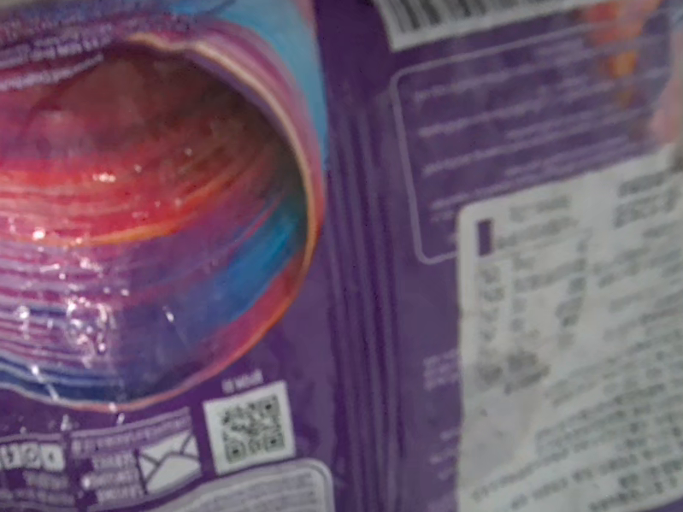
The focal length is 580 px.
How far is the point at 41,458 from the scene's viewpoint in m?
0.075

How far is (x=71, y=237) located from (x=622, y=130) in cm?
8.6

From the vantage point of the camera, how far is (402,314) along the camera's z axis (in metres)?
0.094

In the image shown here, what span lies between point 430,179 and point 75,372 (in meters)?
0.058

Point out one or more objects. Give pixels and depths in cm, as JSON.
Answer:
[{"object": "purple pouch", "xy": [240, 336], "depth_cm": 8.3}]

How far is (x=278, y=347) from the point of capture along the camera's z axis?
0.085m

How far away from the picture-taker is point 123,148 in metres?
0.075

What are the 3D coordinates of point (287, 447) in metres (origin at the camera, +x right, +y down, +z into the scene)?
(-0.008, 0.027, 0.088)

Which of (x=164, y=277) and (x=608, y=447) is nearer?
(x=164, y=277)

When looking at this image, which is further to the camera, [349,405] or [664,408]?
[664,408]

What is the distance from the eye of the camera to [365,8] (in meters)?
0.088

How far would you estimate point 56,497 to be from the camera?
0.250 ft

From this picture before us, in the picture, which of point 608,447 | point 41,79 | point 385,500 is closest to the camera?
point 41,79

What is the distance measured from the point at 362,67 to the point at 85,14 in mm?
39

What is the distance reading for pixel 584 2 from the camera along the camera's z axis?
4.03 inches

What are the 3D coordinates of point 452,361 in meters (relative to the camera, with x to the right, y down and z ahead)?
(0.015, 0.015, 0.100)

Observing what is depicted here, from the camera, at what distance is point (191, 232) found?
7.9 centimetres

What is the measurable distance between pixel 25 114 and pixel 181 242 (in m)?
0.028
